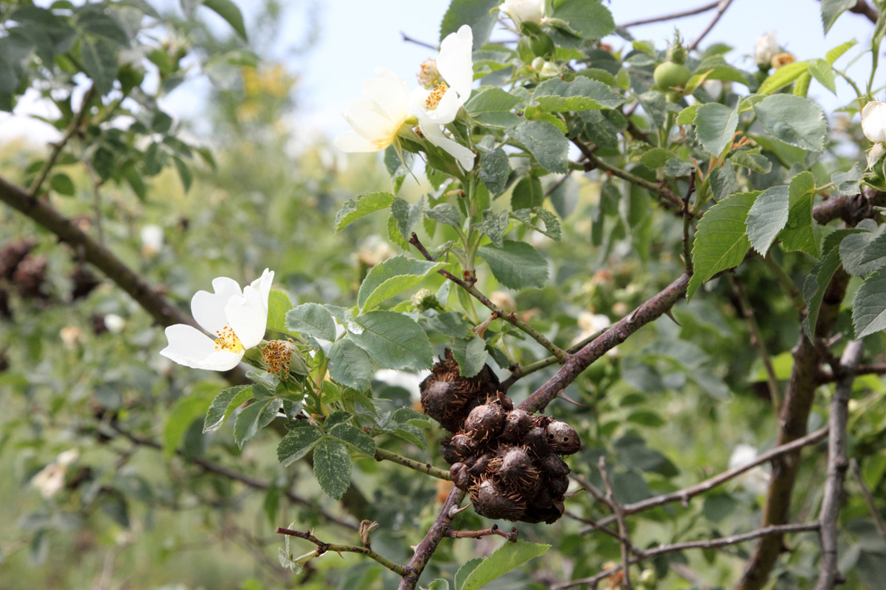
1. What's the real length of the dark brown gall cluster located at x=499, y=448, longest dimension? I need it in cm.
7 centimetres.
2. The white rose flower located at x=446, y=94: how long? I need it in cm.
5 centimetres.
3. If I drew a straight line from the reddish brown branch located at x=607, y=343 to the dark brown gall cluster located at x=499, y=448, how long would it be? I need it in cm.
7 centimetres.
